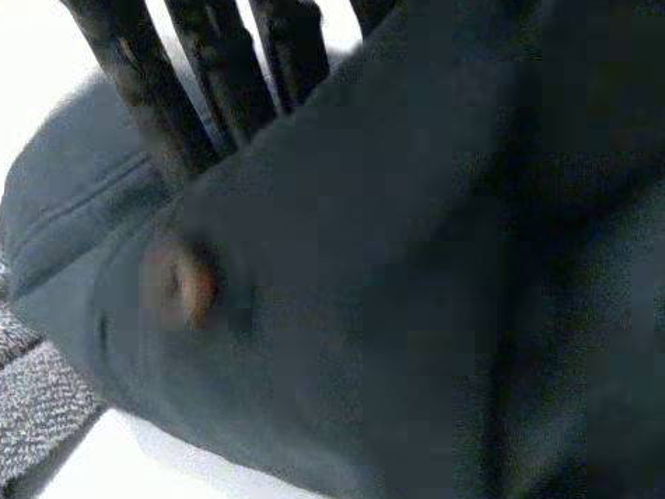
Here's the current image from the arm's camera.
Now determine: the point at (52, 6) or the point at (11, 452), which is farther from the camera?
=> the point at (52, 6)
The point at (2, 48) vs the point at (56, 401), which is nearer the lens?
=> the point at (56, 401)
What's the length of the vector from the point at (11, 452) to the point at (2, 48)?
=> roughly 38.7 cm
